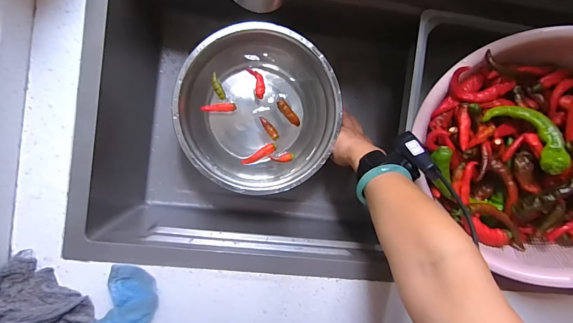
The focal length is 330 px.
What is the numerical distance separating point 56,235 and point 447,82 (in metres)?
0.532

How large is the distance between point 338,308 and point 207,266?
0.582 feet

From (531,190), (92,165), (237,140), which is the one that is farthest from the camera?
(237,140)

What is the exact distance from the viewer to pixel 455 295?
248 mm

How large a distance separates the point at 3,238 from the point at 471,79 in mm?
616

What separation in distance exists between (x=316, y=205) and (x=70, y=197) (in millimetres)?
391

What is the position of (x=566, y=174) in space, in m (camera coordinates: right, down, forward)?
(0.356, 0.016, 0.421)

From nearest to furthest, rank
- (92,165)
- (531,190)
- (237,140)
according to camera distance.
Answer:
(92,165) → (531,190) → (237,140)

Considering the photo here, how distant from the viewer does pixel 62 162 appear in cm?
37.4

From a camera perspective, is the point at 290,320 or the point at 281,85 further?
the point at 281,85

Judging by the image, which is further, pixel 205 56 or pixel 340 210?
pixel 340 210

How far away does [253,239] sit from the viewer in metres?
0.459

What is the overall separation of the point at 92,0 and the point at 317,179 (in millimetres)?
438

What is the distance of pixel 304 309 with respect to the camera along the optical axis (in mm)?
422

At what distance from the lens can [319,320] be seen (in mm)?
423

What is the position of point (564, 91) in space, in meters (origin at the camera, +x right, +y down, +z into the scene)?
(0.380, -0.095, 0.450)

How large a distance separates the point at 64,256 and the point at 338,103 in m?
0.419

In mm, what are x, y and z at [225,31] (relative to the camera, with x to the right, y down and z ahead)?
(-91, -192, 483)

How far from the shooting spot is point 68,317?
1.209 ft

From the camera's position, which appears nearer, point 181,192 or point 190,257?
point 190,257

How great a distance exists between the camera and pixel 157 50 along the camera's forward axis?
1.807 ft

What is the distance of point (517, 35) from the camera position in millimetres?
421

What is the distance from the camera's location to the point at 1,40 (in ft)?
1.070
